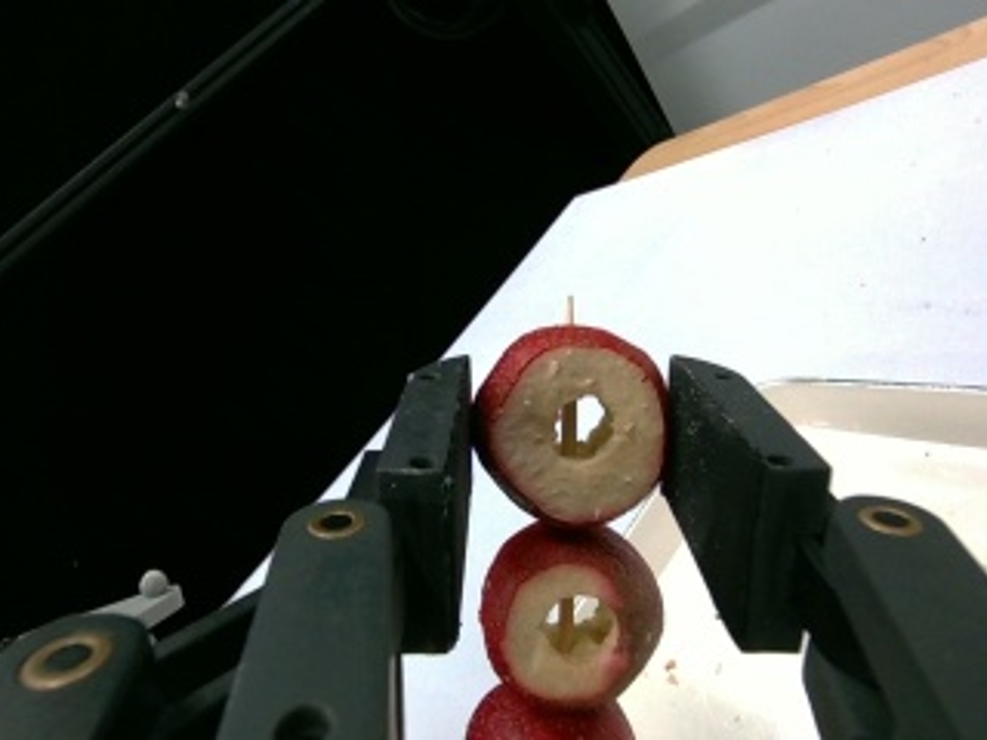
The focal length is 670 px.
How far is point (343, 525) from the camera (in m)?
0.070
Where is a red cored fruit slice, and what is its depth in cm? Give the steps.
Location: (572, 479)
Edges: (569, 325), (569, 525)
Apparent size = 525 - 325 = 200 px
Real size ≈ 2.5 cm
Distance = focal length × real size / apparent size = 670 × 2.5 / 200 = 8.4 cm
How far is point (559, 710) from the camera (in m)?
0.093
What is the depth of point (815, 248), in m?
0.308
